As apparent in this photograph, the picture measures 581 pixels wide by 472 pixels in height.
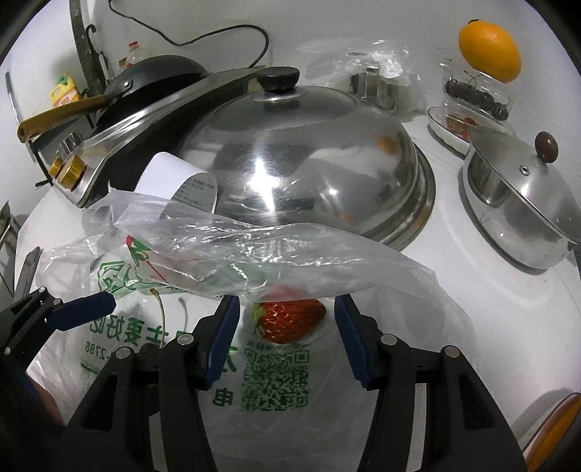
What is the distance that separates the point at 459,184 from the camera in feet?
0.63

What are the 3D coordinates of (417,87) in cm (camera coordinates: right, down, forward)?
(23.2, -26.7, 28.0)

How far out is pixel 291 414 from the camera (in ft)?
0.31

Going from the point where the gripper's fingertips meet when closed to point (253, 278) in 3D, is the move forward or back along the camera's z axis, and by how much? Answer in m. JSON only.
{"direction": "back", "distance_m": 0.036}

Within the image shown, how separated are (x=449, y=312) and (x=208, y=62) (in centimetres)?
68.0

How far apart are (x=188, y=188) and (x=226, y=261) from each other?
2.14 inches

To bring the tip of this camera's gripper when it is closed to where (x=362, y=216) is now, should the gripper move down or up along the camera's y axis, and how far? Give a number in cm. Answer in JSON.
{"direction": "up", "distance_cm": 5.2}

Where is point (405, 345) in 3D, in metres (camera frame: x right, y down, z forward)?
(0.045, 0.041, 0.070)

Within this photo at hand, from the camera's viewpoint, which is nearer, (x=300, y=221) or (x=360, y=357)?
(x=360, y=357)

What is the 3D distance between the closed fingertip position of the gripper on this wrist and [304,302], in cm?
1.3

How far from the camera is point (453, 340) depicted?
103 millimetres

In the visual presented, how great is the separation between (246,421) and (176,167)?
15.6 cm

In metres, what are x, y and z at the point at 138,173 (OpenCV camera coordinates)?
(-0.189, -0.081, 0.231)

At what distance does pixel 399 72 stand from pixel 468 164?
0.570ft

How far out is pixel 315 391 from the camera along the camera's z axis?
101 millimetres

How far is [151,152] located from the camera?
0.23m

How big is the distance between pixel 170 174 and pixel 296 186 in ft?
0.27

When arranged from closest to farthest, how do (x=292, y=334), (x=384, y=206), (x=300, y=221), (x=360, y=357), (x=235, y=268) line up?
(x=360, y=357) < (x=235, y=268) < (x=292, y=334) < (x=300, y=221) < (x=384, y=206)

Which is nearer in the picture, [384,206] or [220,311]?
[220,311]

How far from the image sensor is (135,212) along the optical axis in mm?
101

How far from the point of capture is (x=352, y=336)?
8.3cm

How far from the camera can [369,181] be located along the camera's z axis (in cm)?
15.8

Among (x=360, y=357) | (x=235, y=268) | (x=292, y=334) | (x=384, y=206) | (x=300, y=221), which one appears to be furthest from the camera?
(x=384, y=206)

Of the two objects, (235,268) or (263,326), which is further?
(263,326)

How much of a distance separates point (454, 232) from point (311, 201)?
131mm

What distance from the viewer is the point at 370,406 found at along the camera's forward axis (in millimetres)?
90

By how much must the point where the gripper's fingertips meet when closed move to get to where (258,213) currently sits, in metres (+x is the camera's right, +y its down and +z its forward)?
(-0.019, -0.052, 0.015)
